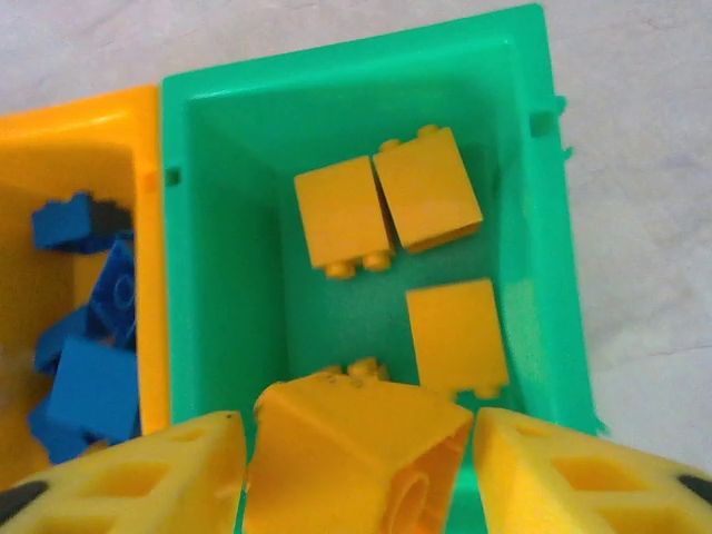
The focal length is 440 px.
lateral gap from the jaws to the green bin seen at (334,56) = left 7 millimeters
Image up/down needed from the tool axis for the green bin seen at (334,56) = up
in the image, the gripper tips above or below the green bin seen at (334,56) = below
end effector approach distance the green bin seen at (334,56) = 78 millimeters
